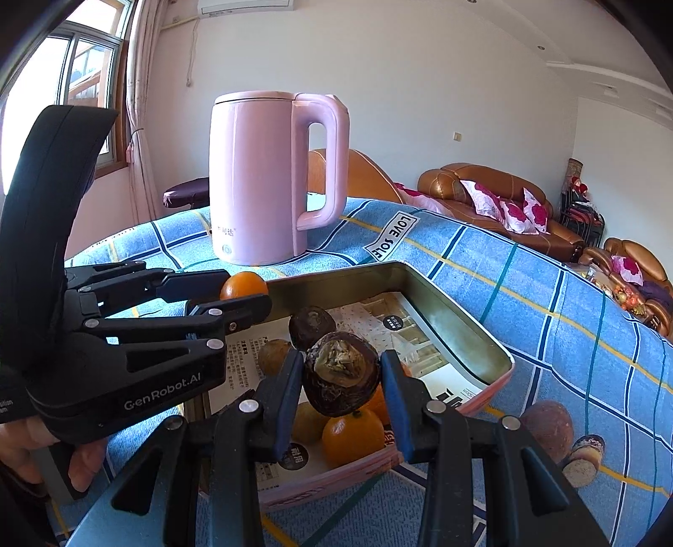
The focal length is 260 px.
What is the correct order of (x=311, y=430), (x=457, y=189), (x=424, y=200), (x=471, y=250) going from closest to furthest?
(x=311, y=430)
(x=471, y=250)
(x=424, y=200)
(x=457, y=189)

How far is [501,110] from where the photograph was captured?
192.8 centimetres

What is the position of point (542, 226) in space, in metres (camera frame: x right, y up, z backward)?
(2.180, 0.683, -2.077)

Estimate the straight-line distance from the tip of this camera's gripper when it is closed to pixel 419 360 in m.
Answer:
0.096

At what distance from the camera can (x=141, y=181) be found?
1.327m

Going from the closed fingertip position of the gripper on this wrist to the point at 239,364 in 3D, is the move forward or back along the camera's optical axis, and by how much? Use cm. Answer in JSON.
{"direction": "forward", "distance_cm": 5.0}

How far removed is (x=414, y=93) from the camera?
5.813ft

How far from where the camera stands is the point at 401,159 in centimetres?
212.2

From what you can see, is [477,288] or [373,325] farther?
[477,288]

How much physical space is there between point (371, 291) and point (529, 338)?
179 millimetres

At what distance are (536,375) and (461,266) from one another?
16.0 centimetres

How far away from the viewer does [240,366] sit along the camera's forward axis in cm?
17.9

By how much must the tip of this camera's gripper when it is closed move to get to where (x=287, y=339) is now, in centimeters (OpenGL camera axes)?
(-4.4, -0.4, -7.6)

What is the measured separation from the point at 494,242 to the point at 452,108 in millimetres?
2510

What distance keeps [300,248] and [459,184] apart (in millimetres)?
2167

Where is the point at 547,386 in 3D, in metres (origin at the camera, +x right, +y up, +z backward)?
(0.190, -0.088, -0.167)

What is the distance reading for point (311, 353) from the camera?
0.116 metres

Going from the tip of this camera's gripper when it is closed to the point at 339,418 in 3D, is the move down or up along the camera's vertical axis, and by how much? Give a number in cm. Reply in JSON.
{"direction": "down", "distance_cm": 2.8}

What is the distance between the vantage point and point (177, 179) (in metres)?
1.741

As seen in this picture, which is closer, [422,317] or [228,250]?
[422,317]

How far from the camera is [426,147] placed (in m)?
2.092

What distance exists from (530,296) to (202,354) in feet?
1.052

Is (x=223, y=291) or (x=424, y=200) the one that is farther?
(x=424, y=200)

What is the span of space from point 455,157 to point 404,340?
266.0cm

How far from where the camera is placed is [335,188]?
272 mm

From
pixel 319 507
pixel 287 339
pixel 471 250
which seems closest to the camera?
pixel 319 507

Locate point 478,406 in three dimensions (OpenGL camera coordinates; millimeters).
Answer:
(83, -69, -127)
